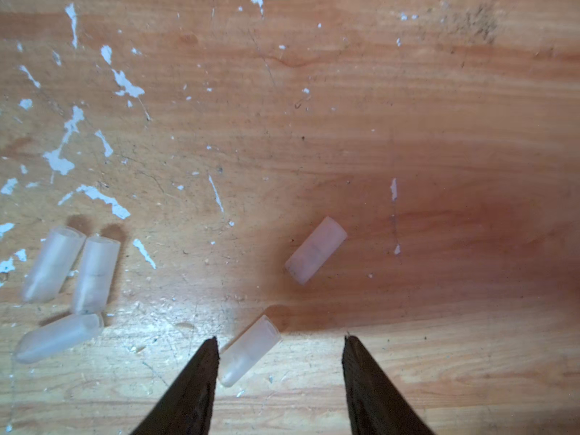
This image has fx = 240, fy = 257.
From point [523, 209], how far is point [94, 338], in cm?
26.2 centimetres
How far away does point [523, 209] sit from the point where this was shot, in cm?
15.3 centimetres
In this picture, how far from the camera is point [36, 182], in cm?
13.0 centimetres
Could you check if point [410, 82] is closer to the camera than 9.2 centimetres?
no
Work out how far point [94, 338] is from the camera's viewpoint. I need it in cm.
13.5 centimetres
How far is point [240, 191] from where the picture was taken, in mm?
139 millimetres
